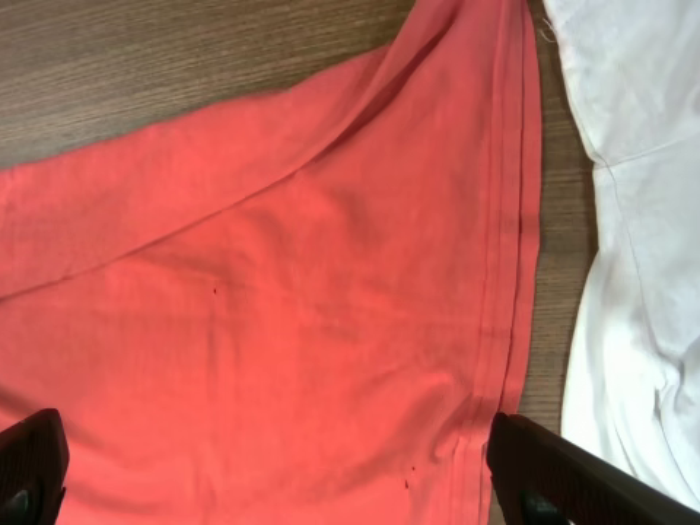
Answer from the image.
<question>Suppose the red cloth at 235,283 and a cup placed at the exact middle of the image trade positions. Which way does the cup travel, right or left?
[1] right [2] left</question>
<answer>2</answer>
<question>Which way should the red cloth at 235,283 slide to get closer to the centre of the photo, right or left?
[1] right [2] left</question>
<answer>1</answer>
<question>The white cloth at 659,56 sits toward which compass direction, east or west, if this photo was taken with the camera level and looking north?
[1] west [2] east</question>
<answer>2</answer>
